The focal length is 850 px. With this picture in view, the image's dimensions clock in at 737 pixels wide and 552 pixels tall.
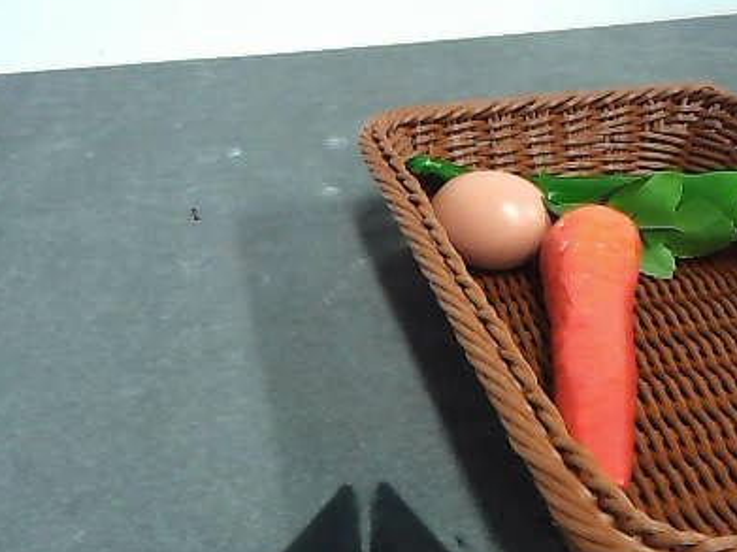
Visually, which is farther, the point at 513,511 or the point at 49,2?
the point at 49,2

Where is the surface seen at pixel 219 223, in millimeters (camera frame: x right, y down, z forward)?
(-81, -29, 467)

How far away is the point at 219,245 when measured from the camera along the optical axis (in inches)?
17.45

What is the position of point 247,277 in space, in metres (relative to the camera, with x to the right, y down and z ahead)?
(-0.059, 0.001, 0.416)

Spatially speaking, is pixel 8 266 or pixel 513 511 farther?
pixel 8 266

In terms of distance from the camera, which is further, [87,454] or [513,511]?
[87,454]

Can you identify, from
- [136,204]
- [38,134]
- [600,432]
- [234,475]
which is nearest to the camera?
[600,432]

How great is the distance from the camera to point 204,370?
0.352 m

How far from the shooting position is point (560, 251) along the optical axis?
1.104ft

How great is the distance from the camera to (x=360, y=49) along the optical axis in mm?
744

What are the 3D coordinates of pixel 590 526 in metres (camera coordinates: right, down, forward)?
(0.051, 0.057, 0.195)

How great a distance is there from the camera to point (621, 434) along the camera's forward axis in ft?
0.878

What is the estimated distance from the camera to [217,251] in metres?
0.439

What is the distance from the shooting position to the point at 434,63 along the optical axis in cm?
70.9

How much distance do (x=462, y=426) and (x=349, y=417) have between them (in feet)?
0.141

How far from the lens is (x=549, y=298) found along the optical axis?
32.8cm

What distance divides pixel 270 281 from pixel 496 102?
14.9 cm

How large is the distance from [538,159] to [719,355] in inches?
6.09

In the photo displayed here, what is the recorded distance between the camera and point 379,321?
0.382 m

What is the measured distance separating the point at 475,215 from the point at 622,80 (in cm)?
35.1

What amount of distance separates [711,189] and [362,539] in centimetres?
22.0

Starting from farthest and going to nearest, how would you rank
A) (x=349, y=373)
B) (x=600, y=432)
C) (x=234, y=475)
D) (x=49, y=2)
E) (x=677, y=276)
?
(x=49, y=2) → (x=677, y=276) → (x=349, y=373) → (x=234, y=475) → (x=600, y=432)

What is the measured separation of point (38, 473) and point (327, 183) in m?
0.259
